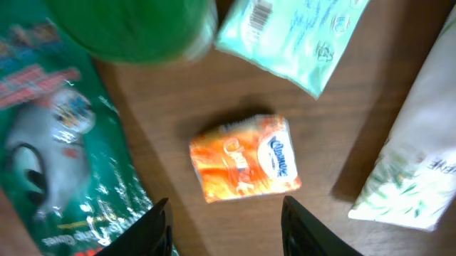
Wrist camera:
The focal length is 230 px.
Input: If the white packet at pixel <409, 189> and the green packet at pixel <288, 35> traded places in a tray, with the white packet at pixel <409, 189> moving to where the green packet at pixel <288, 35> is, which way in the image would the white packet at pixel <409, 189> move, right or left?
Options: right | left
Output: left
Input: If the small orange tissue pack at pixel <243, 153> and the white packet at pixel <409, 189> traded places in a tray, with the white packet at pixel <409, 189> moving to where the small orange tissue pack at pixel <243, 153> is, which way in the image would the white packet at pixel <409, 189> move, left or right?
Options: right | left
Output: left
